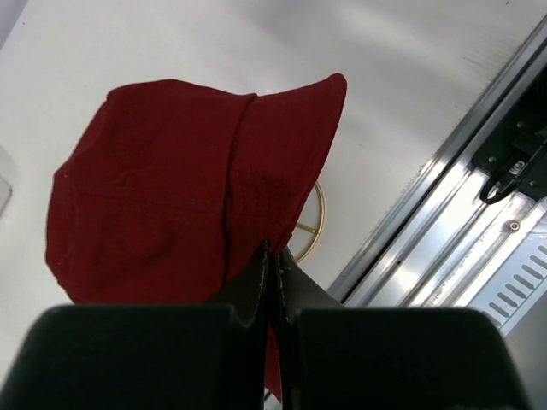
Q: How far off is the cross bar at (314,230) from whoever took this picture?
A: 0.374 meters, roughly.
Q: what is distance of pixel (197,80) to the camera
A: Estimated at 0.448 meters.
Q: How far back is pixel (179,70) relative to pixel (526,237), as seen by the camera?
A: Depth difference is 0.156 meters.
